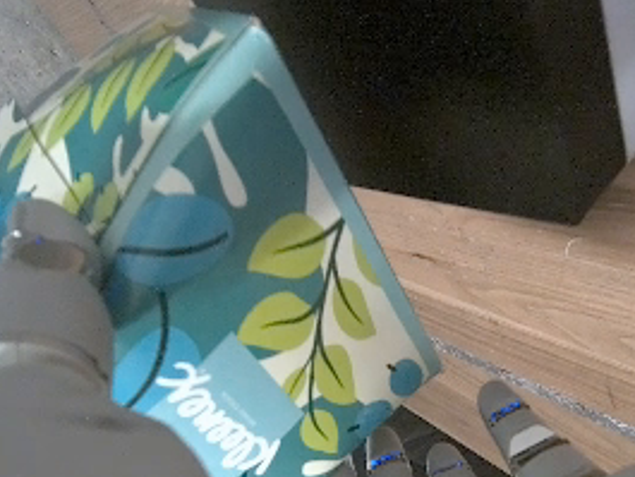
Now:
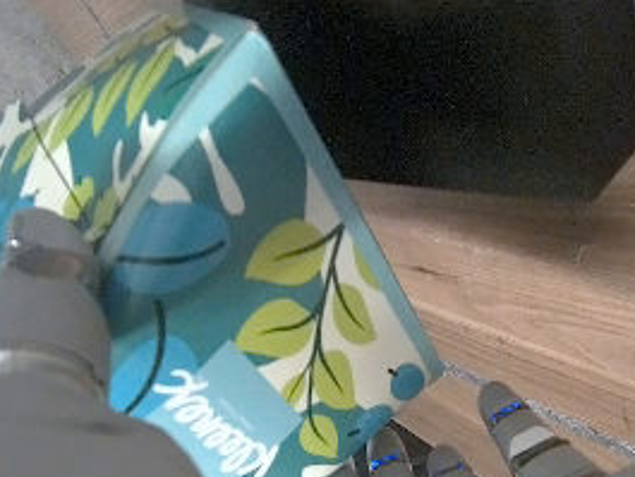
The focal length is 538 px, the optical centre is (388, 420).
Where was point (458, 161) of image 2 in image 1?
[462, 182]
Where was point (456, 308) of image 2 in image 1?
[452, 291]
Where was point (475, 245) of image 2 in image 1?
[471, 235]
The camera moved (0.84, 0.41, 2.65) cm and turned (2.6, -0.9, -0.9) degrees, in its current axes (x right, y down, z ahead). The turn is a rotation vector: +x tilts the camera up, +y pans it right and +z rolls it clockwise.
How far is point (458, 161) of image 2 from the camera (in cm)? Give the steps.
Same point in image 1: (462, 182)
Lens distortion: small, but non-square pixels can throw off triangulation
Depth ≈ 15.2 cm
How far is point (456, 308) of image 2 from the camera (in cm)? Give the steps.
Same point in image 1: (452, 291)
Lens distortion: small, but non-square pixels can throw off triangulation
Depth ≈ 41.8 cm
